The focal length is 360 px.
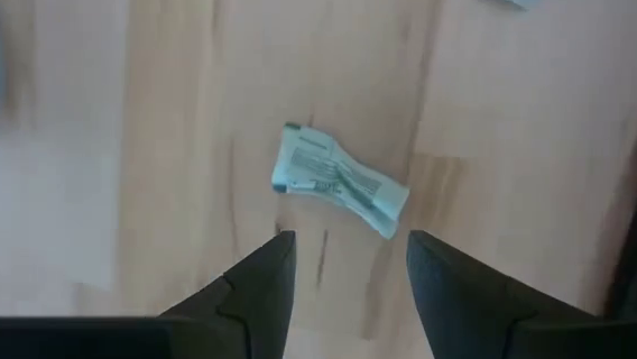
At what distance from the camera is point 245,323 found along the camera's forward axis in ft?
0.190

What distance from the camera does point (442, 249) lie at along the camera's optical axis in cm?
9.0

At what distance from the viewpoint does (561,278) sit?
6.17 inches

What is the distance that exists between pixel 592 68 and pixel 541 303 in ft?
0.406

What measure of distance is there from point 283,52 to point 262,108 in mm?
25

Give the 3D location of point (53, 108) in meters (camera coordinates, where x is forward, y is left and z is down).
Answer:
(0.167, 0.123, -0.033)

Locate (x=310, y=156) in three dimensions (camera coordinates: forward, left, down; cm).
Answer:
(15.5, 0.4, -1.0)

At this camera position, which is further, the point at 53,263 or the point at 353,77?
the point at 53,263

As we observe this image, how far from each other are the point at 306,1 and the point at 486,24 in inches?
2.86

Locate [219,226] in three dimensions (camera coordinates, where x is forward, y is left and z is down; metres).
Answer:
(0.169, 0.046, 0.022)

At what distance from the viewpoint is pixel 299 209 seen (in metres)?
0.163

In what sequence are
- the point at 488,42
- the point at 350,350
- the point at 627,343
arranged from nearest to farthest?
the point at 627,343 → the point at 488,42 → the point at 350,350

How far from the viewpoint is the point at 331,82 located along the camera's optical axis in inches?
6.04

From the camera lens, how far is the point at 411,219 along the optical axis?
6.27 inches

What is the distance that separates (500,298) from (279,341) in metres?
0.049

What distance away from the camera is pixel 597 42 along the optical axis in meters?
0.141

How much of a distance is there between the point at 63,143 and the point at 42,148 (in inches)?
0.46

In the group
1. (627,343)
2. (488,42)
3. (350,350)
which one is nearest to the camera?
(627,343)

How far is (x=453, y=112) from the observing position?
0.494ft

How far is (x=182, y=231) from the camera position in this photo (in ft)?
0.561

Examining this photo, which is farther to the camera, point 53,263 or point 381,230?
point 53,263

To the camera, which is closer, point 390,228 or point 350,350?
point 390,228

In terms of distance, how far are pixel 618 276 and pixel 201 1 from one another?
212 millimetres
